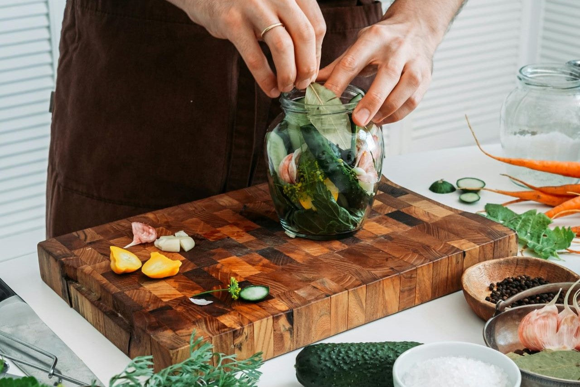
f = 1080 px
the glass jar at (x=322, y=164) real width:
11 cm
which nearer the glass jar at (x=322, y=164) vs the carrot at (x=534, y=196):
the glass jar
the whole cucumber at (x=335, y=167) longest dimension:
10 cm
